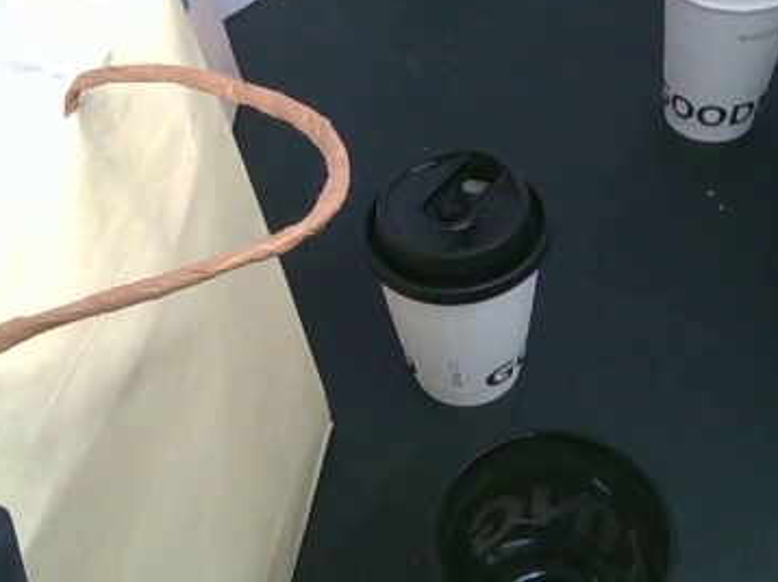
Viewing this photo on a small screen that starts at the top and scrolls down, which of the lidless black cup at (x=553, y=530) or the black lid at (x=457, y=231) comes into view last?
A. the lidless black cup B. the black lid
A.
Viewed upside down, would the lidless black cup look higher in the photo than the black lid?
A. no B. yes
B.
If a hand at the photo's centre reaches for the bag at (x=148, y=433), does it go left or right?
A. left B. right
A.
